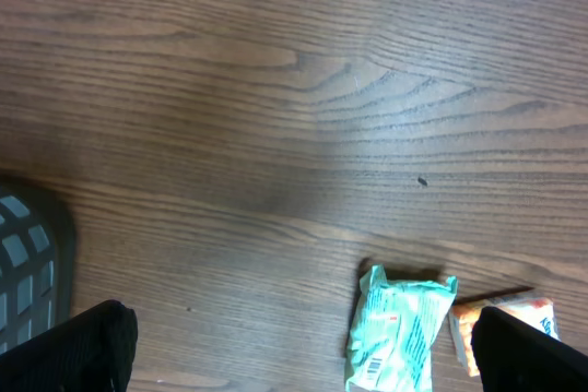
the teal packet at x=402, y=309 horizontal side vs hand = Right
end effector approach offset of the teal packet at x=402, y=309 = 134 millimetres
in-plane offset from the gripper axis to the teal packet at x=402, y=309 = 78 millimetres to the right, then 123 millimetres down
